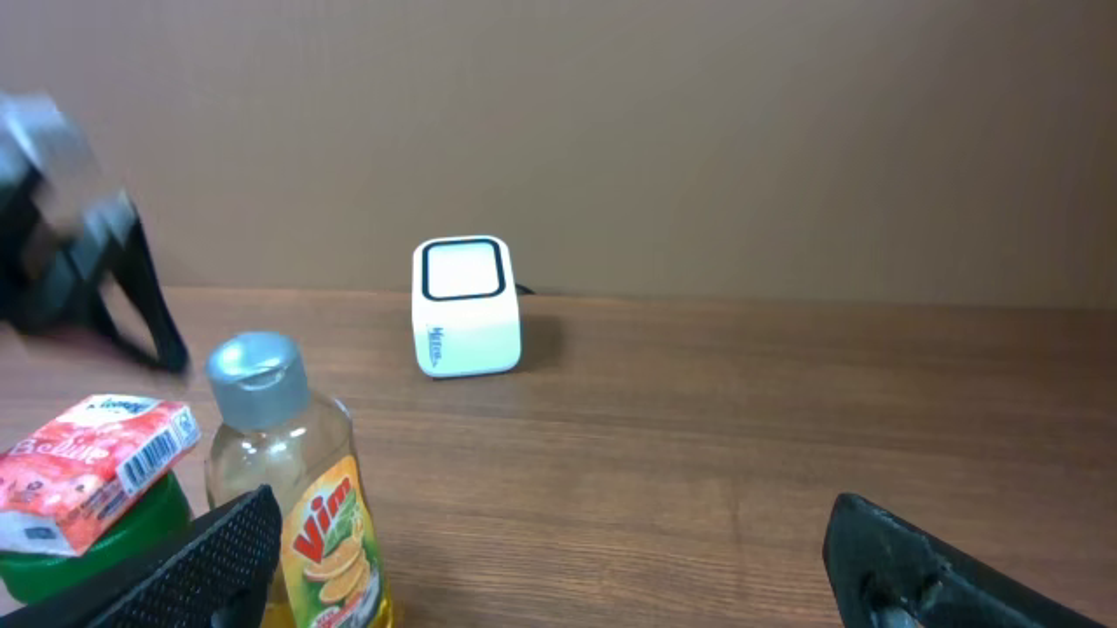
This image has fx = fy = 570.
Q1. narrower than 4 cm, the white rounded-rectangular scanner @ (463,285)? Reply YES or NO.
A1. NO

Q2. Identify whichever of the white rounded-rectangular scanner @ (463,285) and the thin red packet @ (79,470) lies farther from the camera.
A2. white rounded-rectangular scanner

